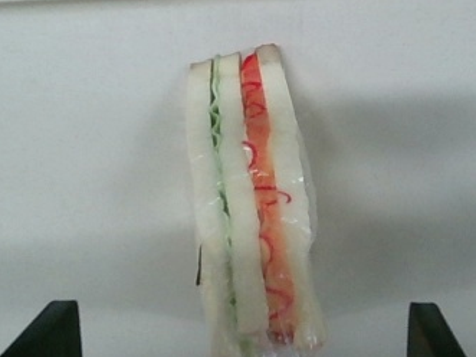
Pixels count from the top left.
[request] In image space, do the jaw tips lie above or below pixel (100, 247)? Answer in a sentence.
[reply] In the 2D image, the jaw tips are below pixel (100, 247).
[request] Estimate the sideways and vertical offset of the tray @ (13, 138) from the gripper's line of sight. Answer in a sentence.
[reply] The in-plane displacement between the gripper axis and the tray amounts to 5.2 inches left and 1.0 inches up.
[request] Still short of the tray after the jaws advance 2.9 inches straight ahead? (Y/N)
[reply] Y.
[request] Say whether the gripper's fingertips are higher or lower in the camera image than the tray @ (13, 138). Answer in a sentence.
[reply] The gripper's fingertips are lower in the camera image.
